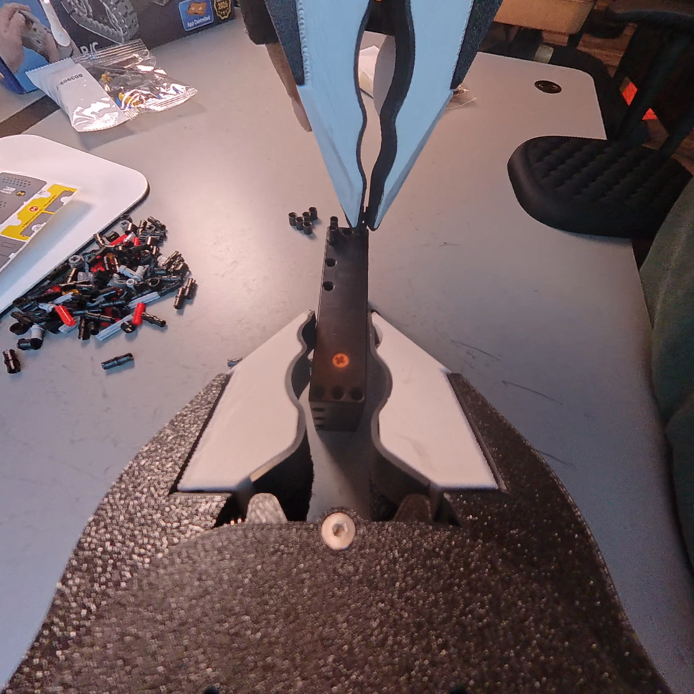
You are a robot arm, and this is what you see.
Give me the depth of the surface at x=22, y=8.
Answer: About 11.2 inches.
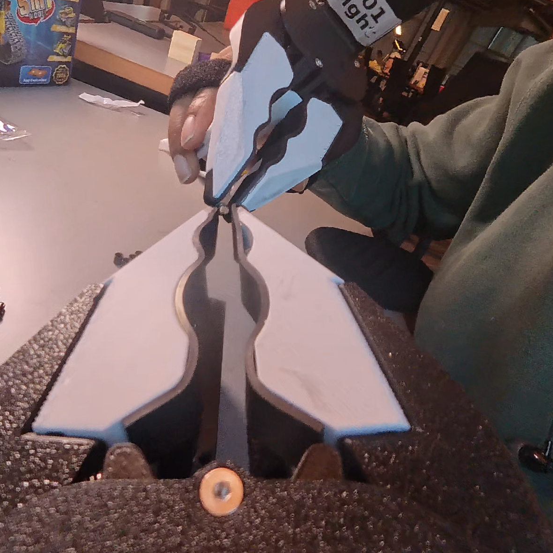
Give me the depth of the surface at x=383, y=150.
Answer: About 15.1 inches.
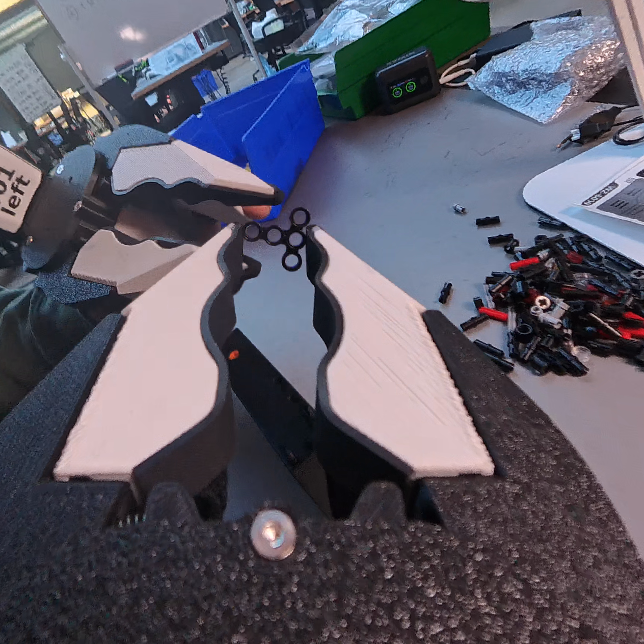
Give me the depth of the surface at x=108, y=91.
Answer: About 102.8 inches.
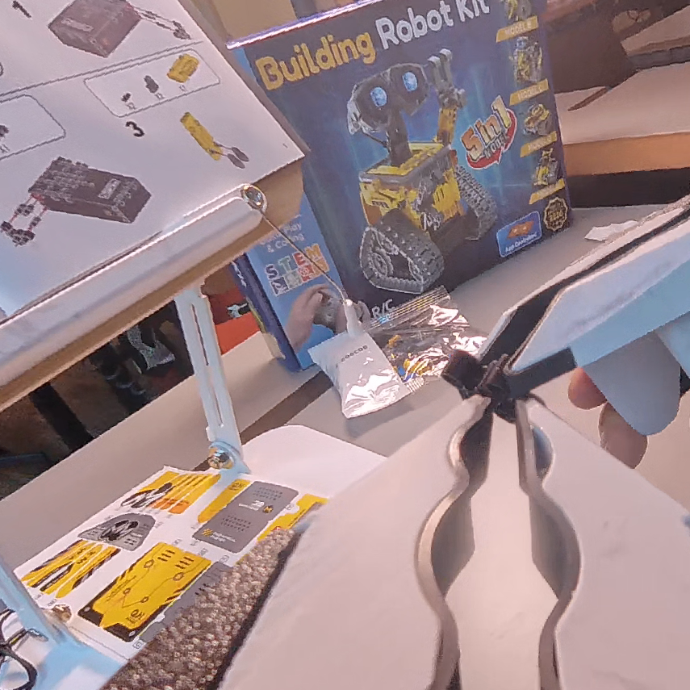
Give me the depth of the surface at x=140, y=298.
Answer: About 12.5 inches.
